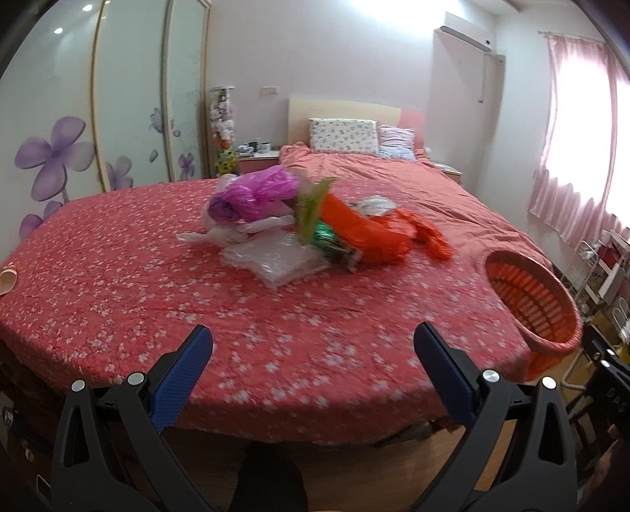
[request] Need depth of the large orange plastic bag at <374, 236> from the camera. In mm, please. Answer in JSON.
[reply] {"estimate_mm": 276}
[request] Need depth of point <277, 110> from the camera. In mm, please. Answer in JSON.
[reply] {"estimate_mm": 2155}
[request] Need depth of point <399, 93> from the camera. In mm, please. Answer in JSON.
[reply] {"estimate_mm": 2100}
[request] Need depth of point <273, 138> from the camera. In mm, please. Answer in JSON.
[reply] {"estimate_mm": 2325}
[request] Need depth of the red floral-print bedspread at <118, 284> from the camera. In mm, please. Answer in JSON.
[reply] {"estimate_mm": 250}
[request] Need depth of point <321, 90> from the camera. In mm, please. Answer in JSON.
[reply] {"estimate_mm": 2069}
